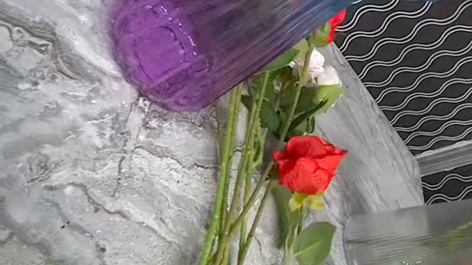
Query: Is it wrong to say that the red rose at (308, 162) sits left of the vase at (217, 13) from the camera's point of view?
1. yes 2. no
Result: 1.
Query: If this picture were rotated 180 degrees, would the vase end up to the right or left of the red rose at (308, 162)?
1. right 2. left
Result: 1.
